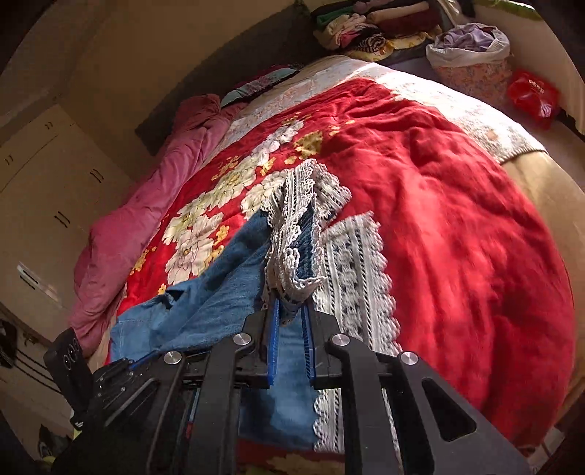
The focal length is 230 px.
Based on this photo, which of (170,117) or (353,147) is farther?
(170,117)

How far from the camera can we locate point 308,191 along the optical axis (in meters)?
0.158

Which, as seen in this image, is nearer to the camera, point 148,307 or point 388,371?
point 388,371

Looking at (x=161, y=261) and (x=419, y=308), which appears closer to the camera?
(x=419, y=308)

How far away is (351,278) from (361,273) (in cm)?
1.0

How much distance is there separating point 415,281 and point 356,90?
1.642 feet

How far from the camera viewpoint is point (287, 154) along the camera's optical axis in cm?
39.0

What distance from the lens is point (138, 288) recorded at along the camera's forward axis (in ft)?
1.610

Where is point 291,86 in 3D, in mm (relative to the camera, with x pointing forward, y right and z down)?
(998, 6, -826)

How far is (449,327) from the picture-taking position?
0.393ft

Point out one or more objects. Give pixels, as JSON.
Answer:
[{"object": "bunched hem", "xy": [296, 227]}]

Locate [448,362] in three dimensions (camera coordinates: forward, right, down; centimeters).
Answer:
(10.8, 10.7, 8.3)

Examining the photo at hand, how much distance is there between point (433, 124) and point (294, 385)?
1.052 ft

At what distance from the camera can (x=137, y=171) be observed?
2.355 m

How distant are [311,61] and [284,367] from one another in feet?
6.271

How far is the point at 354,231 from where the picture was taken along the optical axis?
201 mm

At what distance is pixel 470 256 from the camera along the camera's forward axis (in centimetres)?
13.6

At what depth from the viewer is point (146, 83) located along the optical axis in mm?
1543
